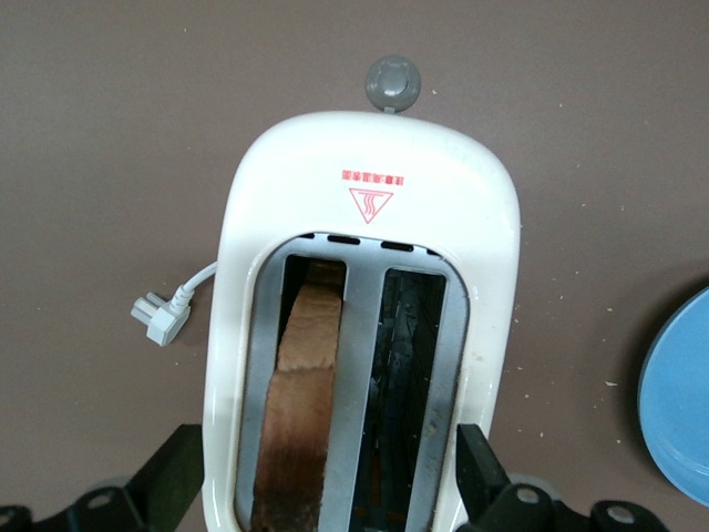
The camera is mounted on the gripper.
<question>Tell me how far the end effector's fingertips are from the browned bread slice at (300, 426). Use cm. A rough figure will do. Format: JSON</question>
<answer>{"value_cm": 5}</answer>
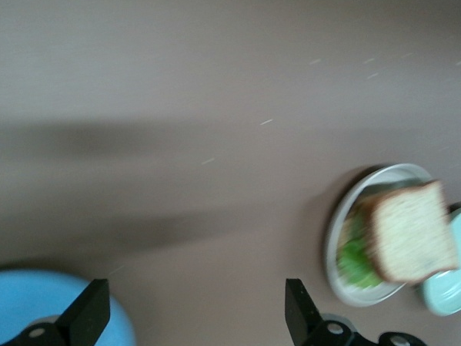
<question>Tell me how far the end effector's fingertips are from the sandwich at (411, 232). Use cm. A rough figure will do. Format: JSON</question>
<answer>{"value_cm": 32}</answer>
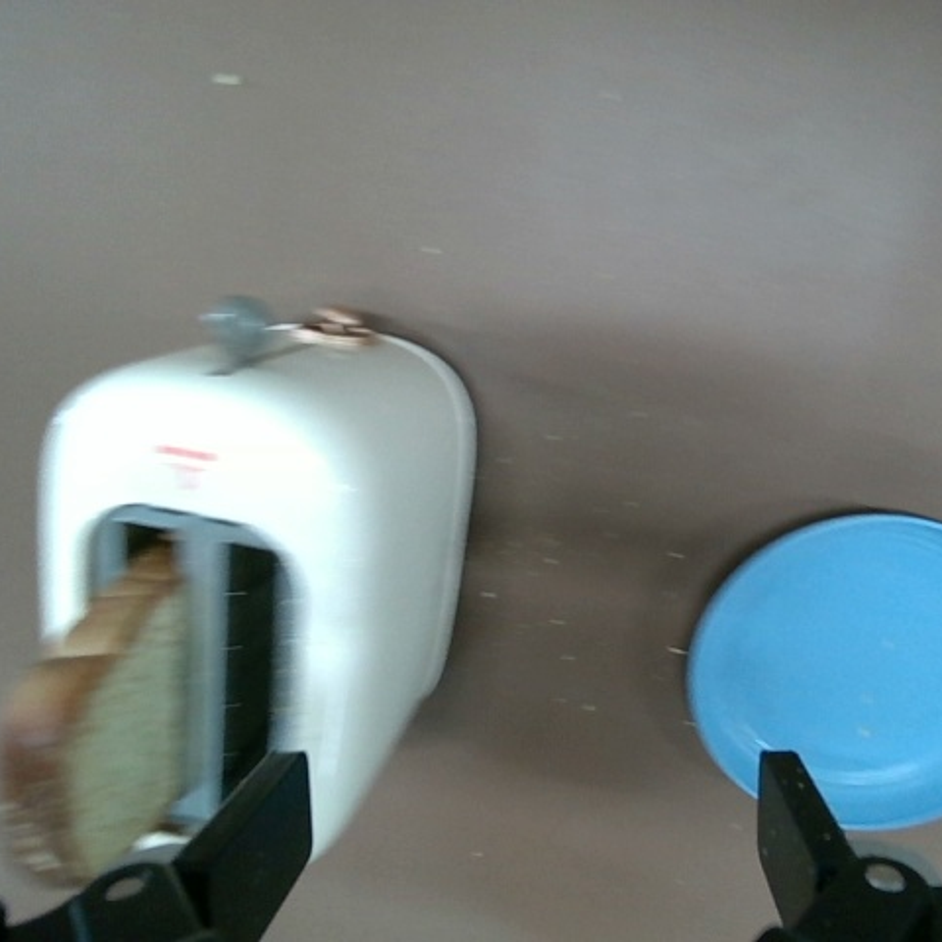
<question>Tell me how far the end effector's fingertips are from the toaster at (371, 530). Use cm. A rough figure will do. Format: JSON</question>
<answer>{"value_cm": 15}</answer>
